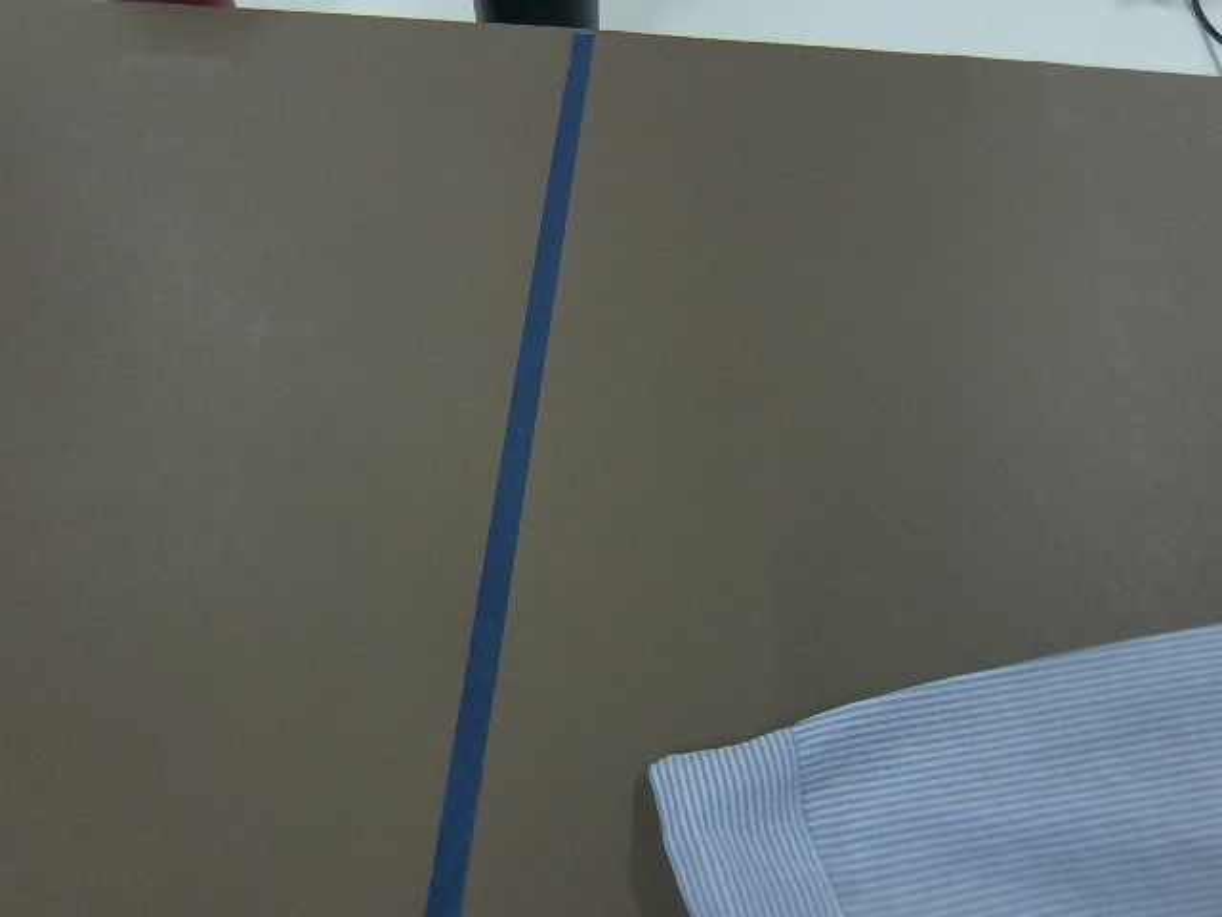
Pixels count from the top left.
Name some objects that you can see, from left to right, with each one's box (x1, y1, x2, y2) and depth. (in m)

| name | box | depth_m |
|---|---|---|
| blue tape strip | [426, 32, 594, 917] | 0.255 |
| blue striped shirt | [651, 625, 1222, 917] | 0.261 |

